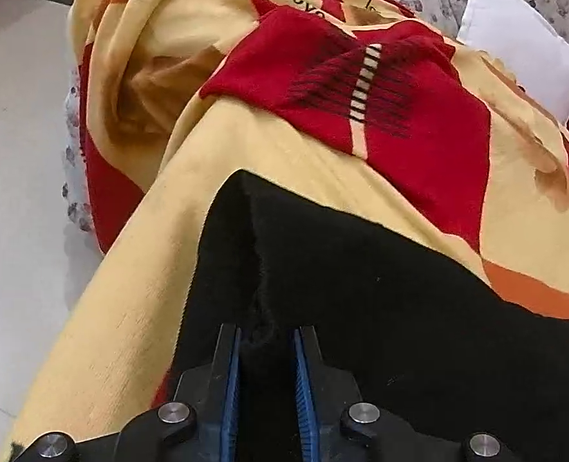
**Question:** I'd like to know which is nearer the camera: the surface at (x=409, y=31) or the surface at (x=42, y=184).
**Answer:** surface at (x=409, y=31)

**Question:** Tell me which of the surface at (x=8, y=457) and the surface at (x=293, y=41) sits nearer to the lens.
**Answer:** surface at (x=8, y=457)

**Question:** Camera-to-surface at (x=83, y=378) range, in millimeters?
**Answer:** 131

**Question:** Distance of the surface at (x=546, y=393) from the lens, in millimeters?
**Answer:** 196

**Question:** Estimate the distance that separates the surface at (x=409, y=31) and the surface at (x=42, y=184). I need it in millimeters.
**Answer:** 747

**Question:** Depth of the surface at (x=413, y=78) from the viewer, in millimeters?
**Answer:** 301

